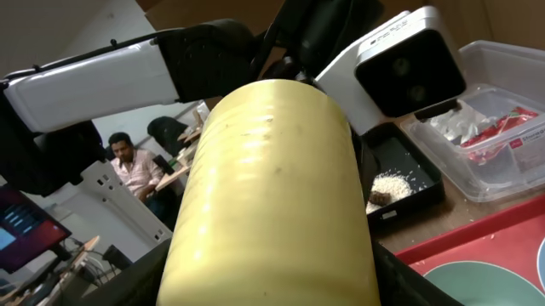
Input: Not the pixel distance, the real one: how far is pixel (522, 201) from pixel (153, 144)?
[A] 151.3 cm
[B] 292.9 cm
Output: [B]
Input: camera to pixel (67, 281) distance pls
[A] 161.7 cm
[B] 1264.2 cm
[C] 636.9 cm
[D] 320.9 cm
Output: [A]
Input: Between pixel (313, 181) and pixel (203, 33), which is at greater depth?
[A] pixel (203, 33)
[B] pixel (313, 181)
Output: [A]
